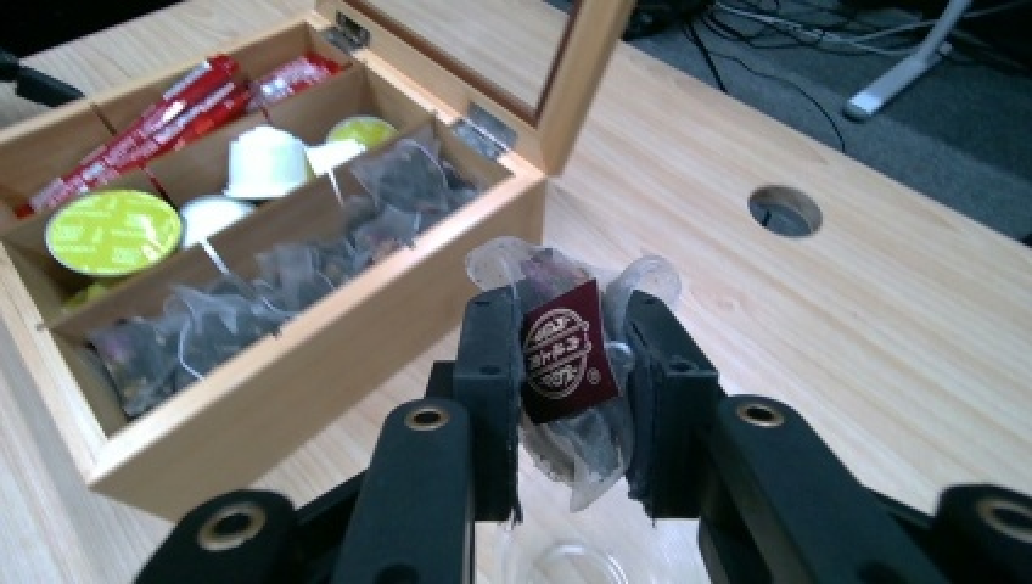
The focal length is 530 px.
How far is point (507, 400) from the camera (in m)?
0.076
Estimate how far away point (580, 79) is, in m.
0.250
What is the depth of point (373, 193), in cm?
28.0
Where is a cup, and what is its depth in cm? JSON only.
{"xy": [266, 152], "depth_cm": 28.2}
